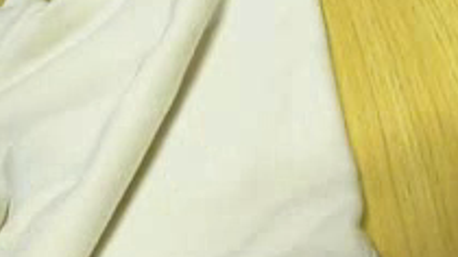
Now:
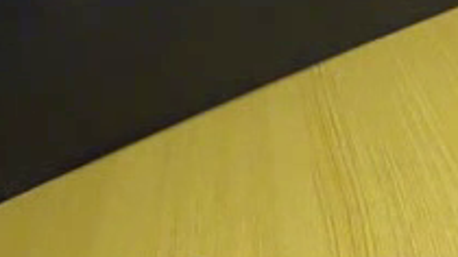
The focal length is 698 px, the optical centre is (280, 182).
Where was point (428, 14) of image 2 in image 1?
out of view
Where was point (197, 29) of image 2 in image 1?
out of view
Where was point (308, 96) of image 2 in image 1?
out of view
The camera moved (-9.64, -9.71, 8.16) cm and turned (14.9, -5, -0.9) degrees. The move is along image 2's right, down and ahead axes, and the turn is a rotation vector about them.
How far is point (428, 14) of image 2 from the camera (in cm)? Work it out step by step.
In image 1: out of view, so can't triangulate
Depth by eye ≈ 57.2 cm
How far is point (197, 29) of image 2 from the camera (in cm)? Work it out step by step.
In image 1: out of view, so can't triangulate
Depth by eye ≈ 54.0 cm
